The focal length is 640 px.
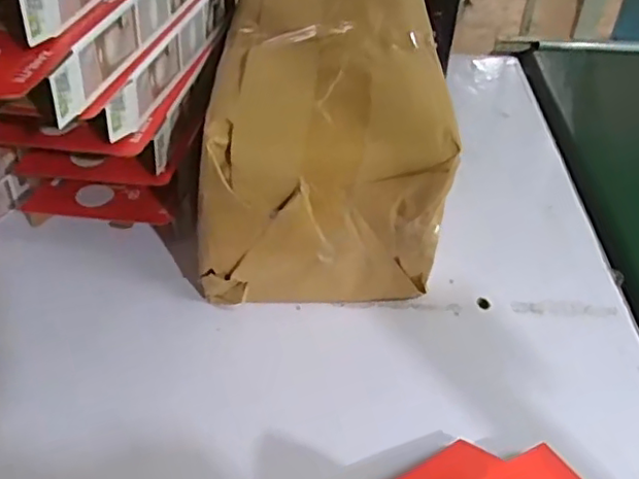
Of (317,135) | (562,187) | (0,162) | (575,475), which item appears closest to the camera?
(575,475)

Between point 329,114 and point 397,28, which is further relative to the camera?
point 397,28

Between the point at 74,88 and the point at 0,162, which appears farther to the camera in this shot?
the point at 0,162

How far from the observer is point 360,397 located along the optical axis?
0.642 m

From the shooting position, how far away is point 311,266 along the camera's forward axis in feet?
2.241

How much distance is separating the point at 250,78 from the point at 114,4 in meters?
0.144

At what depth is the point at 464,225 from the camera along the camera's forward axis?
0.946 meters

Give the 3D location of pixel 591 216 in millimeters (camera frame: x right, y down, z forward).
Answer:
(368, -30, 867)

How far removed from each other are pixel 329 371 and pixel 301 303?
9.1 cm

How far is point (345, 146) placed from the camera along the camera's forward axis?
2.004ft

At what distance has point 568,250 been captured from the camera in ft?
2.746

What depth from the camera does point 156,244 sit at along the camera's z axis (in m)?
0.796

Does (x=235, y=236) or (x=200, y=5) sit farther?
(x=200, y=5)

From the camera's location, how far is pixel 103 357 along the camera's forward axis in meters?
0.669

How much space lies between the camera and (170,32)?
0.706m

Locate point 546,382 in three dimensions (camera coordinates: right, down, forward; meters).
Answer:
(0.234, 0.148, 0.647)

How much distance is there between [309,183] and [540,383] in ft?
1.024

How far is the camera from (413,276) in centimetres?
70.0

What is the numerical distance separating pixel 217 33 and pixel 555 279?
53.1 centimetres

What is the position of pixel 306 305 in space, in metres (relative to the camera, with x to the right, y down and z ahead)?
(-0.015, 0.076, 0.724)

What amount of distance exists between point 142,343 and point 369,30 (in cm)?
45.2

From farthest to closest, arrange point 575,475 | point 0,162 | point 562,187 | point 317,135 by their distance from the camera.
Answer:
point 562,187
point 0,162
point 317,135
point 575,475

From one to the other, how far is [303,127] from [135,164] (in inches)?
7.85
